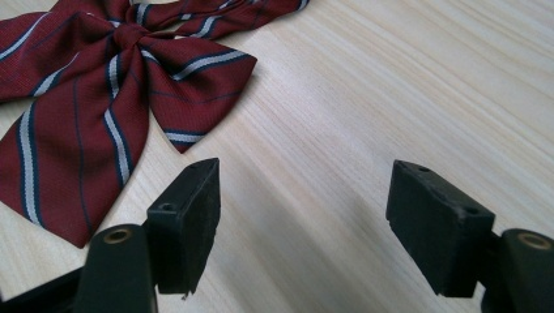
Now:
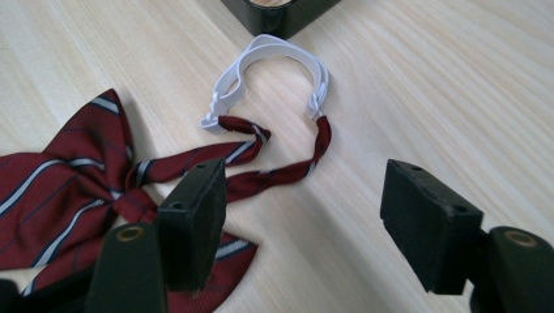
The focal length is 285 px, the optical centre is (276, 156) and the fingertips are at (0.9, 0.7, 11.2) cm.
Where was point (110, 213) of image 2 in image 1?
[111, 44]
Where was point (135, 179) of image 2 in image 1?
[135, 16]
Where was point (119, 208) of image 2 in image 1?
[119, 34]
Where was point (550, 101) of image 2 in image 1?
out of view
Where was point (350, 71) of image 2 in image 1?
out of view
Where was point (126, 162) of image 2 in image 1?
[126, 2]
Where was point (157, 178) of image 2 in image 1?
[156, 20]
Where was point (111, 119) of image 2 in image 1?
out of view
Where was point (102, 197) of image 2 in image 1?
[103, 29]
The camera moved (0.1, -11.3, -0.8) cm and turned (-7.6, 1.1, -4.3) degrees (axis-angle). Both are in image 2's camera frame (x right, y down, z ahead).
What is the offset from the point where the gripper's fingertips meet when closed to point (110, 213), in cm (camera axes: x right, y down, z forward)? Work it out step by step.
Match in image 1: (111, 44)
Lens distortion: small
Without the rotation = (111, 44) rotated by (7.6, -1.1, 4.3) degrees = (103, -18)
Parallax in y = -18 − 213 = -231 px
Pixels from centre = -18 − 156 = -174 px
Depth = (focal length × move down − pixels from centre × move ahead) ÷ parallax = (285 × (-11.3) − (-174) × (-0.8)) ÷ (-231) = (-3220.5 − 139.2) ÷ (-231) = -3359.7 ÷ (-231) = 14.5 cm
Right of the camera = (x − centre x) × depth ÷ focal length = (110 − 276) × 14.5 ÷ 285 = -8.4 cm
Down from the camera = (y − centre y) × depth ÷ focal length = (213 − 156) × 14.5 ÷ 285 = 2.9 cm
Offset = (right, down, depth) − fingertips = (-8.4, 2.9, 14.5) − (0.9, 0.7, 11.2) = (-9.3, 2.2, 3.3) cm
Between the fingers? no
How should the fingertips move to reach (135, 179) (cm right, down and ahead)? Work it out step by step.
Match in image 1: (135, 16)
Lens distortion: small
Without the rotation = (135, 16) rotated by (7.6, -1.1, 4.3) degrees = (130, -48)
Parallax in y = -48 − 179 = -227 px
Pixels from centre = -48 − 156 = -204 px
Depth = (focal length × move down − pixels from centre × move ahead) ÷ parallax = (285 × (-11.3) − (-204) × (-0.8)) ÷ (-227) = (-3220.5 − 163.2) ÷ (-227) = -3383.7 ÷ (-227) = 14.9 cm
Right of the camera = (x − centre x) × depth ÷ focal length = (135 − 276) × 14.9 ÷ 285 = -7.4 cm
Down from the camera = (y − centre y) × depth ÷ focal length = (179 − 156) × 14.9 ÷ 285 = 1.2 cm
Offset = (right, down, depth) − fingertips = (-7.4, 1.2, 14.9) − (0.9, 0.7, 11.2) = (-8.3, 0.5, 3.7) cm
Between the fingers? no
